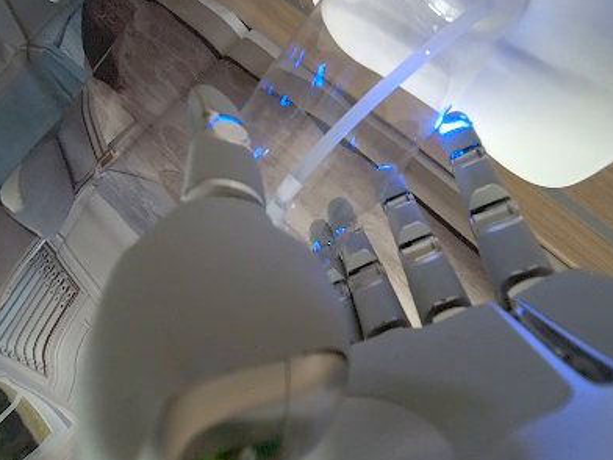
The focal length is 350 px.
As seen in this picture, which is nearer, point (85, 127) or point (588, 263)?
point (588, 263)

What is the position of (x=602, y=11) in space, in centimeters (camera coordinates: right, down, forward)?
(10.3, -6.9, 11.7)

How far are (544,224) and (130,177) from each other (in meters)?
0.48

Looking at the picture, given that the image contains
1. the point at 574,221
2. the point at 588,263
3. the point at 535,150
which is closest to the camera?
the point at 535,150

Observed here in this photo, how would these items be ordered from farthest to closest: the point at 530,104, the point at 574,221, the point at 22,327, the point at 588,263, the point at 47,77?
the point at 47,77 → the point at 22,327 → the point at 588,263 → the point at 574,221 → the point at 530,104

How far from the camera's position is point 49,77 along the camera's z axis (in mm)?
682

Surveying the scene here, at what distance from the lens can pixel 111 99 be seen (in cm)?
51.7

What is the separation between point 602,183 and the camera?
21.0cm

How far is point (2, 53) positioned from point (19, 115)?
0.14 m

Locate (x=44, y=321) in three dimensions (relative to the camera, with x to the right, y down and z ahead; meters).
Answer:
(-0.358, 0.116, 0.494)

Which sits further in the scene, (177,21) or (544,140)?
(177,21)

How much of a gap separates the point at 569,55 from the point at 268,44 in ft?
1.37

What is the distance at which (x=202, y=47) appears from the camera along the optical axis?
509 millimetres

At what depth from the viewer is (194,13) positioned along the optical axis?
0.53m

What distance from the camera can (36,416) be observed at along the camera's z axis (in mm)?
622

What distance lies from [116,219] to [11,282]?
0.21 m

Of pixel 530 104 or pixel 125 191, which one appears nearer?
pixel 530 104

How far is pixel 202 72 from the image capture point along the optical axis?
19.70 inches

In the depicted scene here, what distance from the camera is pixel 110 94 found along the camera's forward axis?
52.0 centimetres

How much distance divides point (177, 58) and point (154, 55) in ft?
0.13

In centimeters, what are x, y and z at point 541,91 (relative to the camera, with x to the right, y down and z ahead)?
(11.3, -6.1, 16.2)

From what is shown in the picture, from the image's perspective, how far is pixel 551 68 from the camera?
0.15m

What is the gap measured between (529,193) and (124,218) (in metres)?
0.46
